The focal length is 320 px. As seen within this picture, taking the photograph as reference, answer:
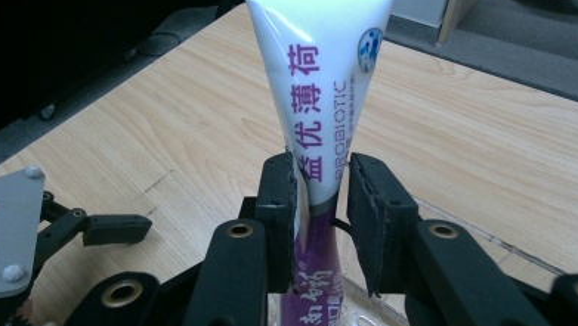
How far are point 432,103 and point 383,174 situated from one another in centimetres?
24.2

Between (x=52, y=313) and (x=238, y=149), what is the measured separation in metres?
0.177

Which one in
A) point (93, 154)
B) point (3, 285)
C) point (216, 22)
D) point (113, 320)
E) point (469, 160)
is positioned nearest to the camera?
point (113, 320)

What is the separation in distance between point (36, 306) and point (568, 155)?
1.348 feet

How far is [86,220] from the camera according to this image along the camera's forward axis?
215 mm

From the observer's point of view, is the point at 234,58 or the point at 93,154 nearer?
the point at 93,154

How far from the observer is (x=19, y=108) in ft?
3.910

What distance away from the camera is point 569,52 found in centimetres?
115.3

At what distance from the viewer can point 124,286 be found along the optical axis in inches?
2.30

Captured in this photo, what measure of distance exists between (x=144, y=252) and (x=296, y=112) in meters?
0.213

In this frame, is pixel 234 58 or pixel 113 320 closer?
pixel 113 320

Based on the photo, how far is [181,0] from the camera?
59.01 inches

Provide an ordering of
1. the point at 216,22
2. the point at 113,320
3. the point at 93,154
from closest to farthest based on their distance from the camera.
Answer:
the point at 113,320 < the point at 93,154 < the point at 216,22

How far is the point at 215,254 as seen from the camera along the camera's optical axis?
6.2cm

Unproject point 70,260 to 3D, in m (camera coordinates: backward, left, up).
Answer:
(-0.244, 0.165, -0.074)

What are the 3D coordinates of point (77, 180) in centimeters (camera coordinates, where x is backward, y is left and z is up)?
(-29.0, 19.0, -1.6)

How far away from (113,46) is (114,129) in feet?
4.148

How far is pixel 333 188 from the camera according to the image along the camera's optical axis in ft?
0.299

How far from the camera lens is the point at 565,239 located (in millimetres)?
212

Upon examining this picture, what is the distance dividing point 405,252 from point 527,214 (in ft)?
0.679

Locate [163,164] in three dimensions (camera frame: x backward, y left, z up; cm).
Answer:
(-29.0, 11.3, -0.1)

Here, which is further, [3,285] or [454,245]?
[3,285]

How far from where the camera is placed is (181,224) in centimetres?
25.4
